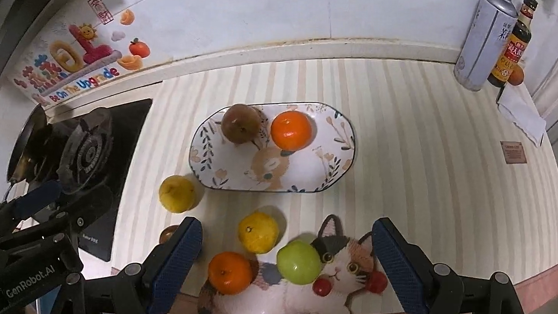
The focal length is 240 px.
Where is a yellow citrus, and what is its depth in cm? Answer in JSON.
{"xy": [177, 194], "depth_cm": 33.7}
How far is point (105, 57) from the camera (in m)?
0.47
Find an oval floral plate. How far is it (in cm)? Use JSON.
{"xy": [326, 171], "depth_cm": 36.3}
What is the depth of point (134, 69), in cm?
52.4
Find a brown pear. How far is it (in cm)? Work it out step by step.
Pixel: (241, 123)
Edge pixels: (234, 143), (247, 105)
Apparent size = sqrt((247 - 234)^2 + (143 - 105)^2) = 40 px
True size ≈ 6.5 cm
Distance from the camera = focal length * true size / apparent size = 240 * 6.5 / 40 = 39.0 cm
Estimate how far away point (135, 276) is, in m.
0.06
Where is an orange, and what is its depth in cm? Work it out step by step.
Pixel: (290, 129)
Edge pixels: (270, 131), (312, 131)
Apparent size = 312 - 270 = 42 px
True size ≈ 6.3 cm
Distance from the camera = focal length * true size / apparent size = 240 * 6.3 / 42 = 36.0 cm
